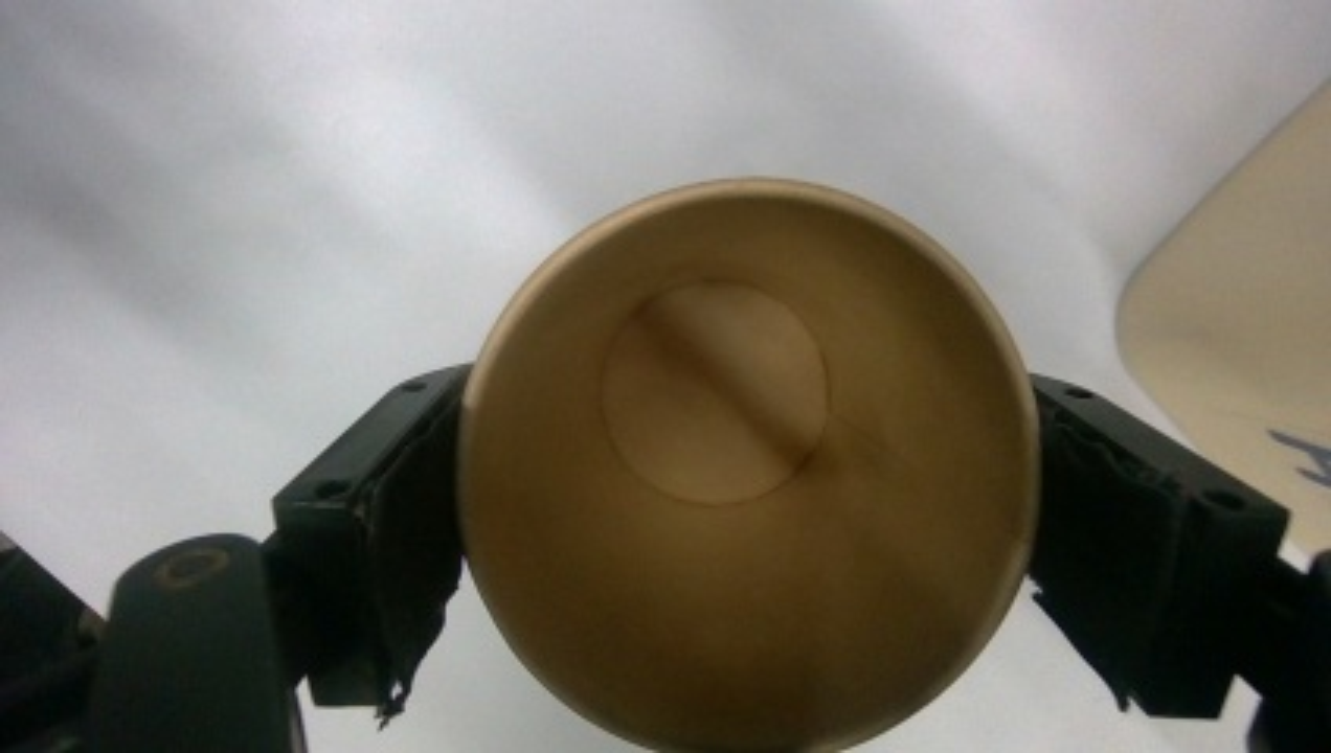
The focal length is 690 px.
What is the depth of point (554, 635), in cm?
8.2
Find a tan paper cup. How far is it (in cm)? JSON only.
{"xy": [739, 472], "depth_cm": 16.2}
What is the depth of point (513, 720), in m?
0.220
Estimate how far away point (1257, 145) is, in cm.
19.4
